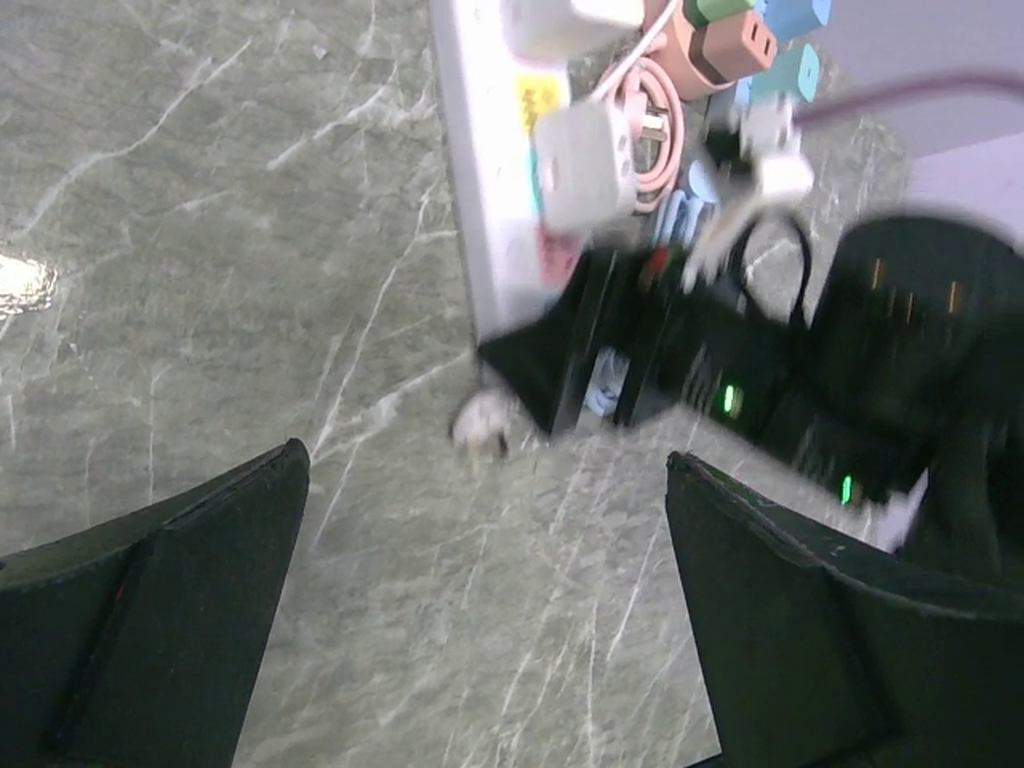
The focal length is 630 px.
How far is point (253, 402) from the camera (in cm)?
29.1
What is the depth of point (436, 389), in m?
0.355
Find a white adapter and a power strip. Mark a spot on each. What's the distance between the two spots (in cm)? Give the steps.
White adapter: pixel (581, 140), depth ≈ 33.7 cm
Power strip: pixel (496, 95), depth ≈ 34.5 cm
Gap across the image ≈ 5.4 cm
Depth gap = 34.5 - 33.7 = 0.8 cm
Distance = √(gap across the image² + depth gap²) = √(5.4² + 0.8²) = 5.5 cm
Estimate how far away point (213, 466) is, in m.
0.280
